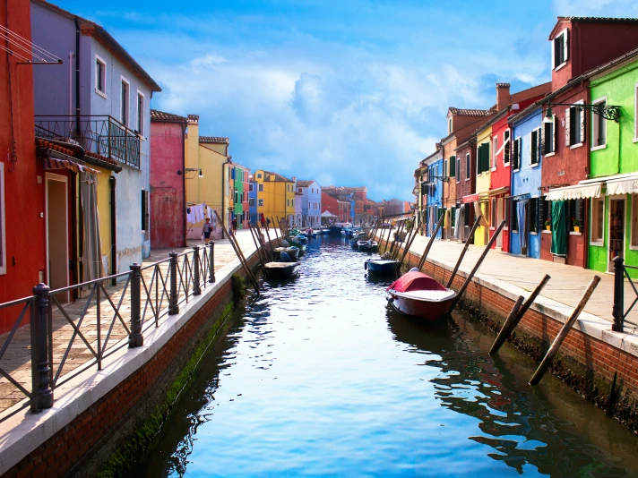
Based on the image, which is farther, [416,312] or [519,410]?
[416,312]

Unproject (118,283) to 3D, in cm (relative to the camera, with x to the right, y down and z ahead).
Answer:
(-448, 99, 1269)

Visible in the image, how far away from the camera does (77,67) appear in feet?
42.4

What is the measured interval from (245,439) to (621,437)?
4.27m

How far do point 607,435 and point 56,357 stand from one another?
619 cm

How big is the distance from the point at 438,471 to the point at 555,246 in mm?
13520

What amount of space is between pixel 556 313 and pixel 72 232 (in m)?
8.52

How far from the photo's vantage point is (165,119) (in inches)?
1032

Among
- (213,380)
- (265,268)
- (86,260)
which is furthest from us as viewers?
(265,268)

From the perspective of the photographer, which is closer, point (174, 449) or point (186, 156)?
point (174, 449)

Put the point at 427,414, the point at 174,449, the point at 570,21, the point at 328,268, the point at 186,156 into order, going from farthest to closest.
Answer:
the point at 186,156
the point at 328,268
the point at 570,21
the point at 427,414
the point at 174,449

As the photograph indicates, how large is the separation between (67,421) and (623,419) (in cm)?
595

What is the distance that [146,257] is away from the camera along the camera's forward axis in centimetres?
1922

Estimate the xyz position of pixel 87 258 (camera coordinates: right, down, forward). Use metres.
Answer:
(-4.42, 0.37, 10.82)

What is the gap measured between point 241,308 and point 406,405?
28.3 feet

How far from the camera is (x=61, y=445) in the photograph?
14.1ft

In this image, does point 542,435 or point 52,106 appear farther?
point 52,106

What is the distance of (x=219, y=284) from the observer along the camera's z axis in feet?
44.0

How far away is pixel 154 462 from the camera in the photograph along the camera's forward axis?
5899mm

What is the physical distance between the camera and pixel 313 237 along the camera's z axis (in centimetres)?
6335

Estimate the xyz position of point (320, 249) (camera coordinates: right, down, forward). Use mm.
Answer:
(108, 818, 44781)

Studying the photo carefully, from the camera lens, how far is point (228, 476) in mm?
5727

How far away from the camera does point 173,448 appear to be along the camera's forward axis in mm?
6301
